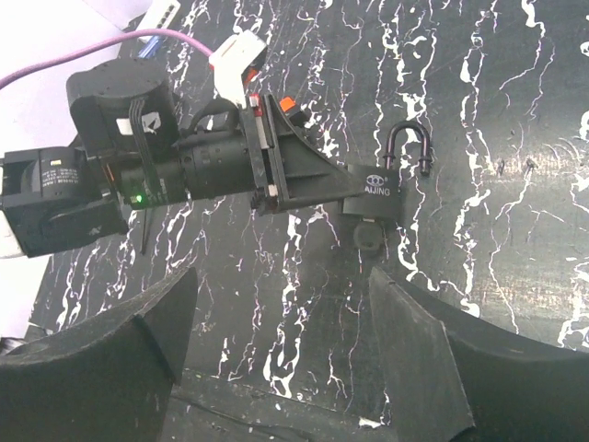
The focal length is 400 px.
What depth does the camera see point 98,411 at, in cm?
Roughly 7.1 cm.
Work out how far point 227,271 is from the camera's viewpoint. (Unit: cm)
Somewhere near 49.0 cm.
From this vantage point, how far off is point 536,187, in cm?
32.9 cm, roughly.
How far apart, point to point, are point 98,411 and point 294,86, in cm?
Looks like 51.2 cm.
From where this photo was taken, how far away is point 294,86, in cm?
It's roughly 53.4 cm from the lens.
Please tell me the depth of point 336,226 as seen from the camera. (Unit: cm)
About 42.4 cm from the camera.
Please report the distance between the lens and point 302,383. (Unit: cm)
I'd estimate 38.6 cm.
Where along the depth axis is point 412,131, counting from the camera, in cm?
Somewhere near 41.1 cm.
